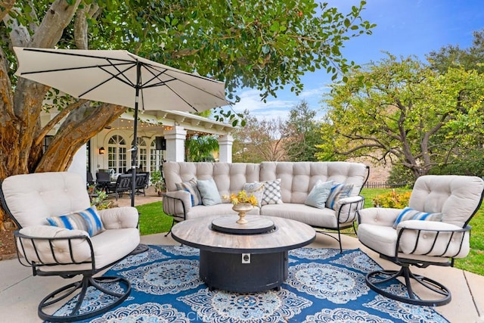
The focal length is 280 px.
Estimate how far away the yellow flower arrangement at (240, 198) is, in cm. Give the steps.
Endpoints: (223, 197), (256, 198)
True size ≈ 32.6 cm
Apparent size = √((256 - 223)² + (198 - 197)²) = 33 px
Distance from the camera = focal length × true size / apparent size = 280 × 32.6 / 33 = 276.6 cm
